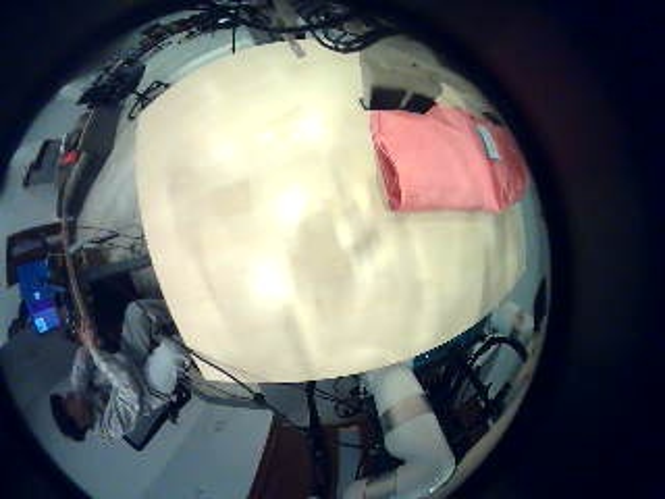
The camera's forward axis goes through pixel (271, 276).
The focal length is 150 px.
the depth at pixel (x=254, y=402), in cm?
That's 133 centimeters.
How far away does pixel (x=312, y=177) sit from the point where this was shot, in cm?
19 centimeters from the camera.
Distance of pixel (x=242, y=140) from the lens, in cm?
Estimated at 19 centimeters.
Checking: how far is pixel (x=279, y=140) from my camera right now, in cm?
Its depth is about 18 centimeters.
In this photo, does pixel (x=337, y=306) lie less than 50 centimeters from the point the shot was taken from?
Yes
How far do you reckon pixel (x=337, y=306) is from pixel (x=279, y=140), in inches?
It's about 10 inches.
